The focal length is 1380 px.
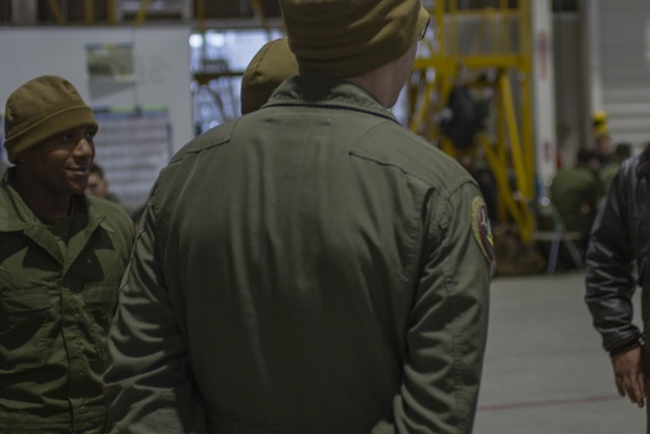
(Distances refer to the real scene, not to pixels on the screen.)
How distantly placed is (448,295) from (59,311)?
2167 millimetres

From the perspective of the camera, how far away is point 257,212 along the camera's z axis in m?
2.45

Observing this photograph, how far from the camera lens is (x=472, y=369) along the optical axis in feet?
7.69

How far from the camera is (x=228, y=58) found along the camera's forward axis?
2022 centimetres

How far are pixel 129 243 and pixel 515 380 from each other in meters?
6.12

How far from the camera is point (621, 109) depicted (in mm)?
22538

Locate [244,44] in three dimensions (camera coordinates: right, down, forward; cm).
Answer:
(-119, -255, 2038)

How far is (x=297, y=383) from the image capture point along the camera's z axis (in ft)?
8.01

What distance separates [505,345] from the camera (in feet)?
38.9

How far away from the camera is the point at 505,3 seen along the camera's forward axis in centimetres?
1939

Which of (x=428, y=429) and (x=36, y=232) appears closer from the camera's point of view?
(x=428, y=429)

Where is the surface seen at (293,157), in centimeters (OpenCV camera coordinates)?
(-6, -11, 246)

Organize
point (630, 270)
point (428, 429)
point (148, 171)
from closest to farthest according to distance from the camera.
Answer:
point (428, 429)
point (630, 270)
point (148, 171)

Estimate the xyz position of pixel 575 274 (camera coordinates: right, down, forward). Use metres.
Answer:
(3.21, 0.73, 17.66)

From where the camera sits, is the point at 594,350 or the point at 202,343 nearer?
the point at 202,343

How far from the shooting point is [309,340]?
2423 mm

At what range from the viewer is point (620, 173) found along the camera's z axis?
4.87 meters

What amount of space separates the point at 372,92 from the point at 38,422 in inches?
79.8

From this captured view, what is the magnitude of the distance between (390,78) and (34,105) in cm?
207

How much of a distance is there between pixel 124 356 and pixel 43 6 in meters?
19.3

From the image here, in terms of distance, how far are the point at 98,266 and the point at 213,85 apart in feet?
54.4

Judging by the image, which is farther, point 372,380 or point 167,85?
point 167,85

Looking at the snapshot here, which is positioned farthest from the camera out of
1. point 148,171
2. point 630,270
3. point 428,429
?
point 148,171
